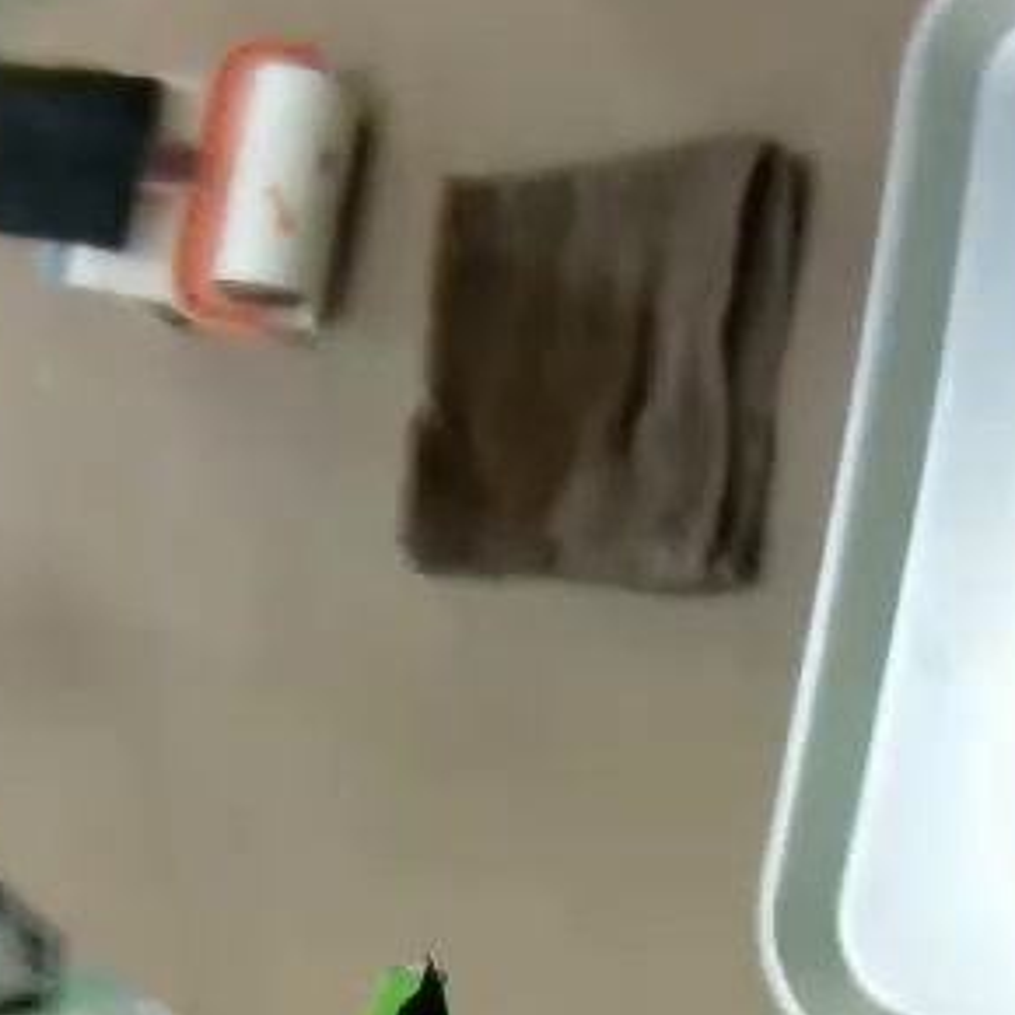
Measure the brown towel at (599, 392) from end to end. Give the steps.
Real size: about 15.4 cm
Opposite edges: (576, 576), (629, 159)
Size in pixels = sqrt((629 - 576)^2 + (576 - 159)^2) = 420 px
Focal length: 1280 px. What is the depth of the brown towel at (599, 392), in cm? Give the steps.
Depth = focal length * real size / size in pixels = 1280 * 15.4 / 420 = 46.9 cm
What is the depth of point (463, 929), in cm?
48.8
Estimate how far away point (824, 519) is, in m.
0.401
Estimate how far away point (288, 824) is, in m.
0.560
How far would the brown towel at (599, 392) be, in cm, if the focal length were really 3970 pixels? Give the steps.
Depth = focal length * real size / size in pixels = 3970 * 15.4 / 420 = 145.6 cm
